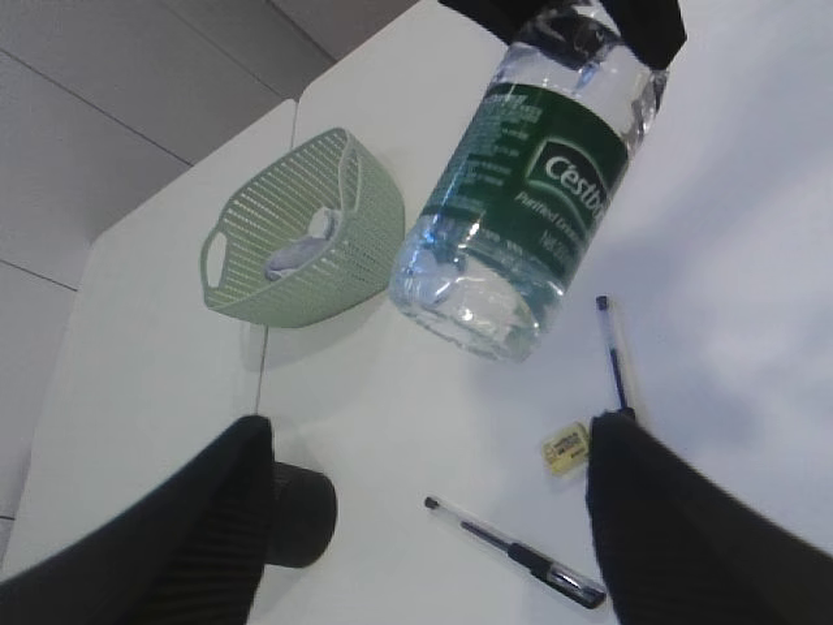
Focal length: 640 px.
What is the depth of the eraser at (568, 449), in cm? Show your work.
Real span: about 2.3 cm
Opposite edges: (557, 434), (579, 464)
Span in the image = sqrt((579 - 557)^2 + (464 - 434)^2) = 37 px
Depth = focal length * real span / span in the image = 640 * 2.3 / 37 = 39.8 cm
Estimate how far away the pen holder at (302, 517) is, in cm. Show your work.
Real span: about 7.9 cm
Opposite edges: (299, 568), (308, 470)
Span in the image = sqrt((308 - 299)^2 + (568 - 470)^2) = 98 px
Depth = focal length * real span / span in the image = 640 * 7.9 / 98 = 51.6 cm
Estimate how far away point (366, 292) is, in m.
0.611
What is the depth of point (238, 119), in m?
1.686
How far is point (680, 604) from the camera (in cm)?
8.0
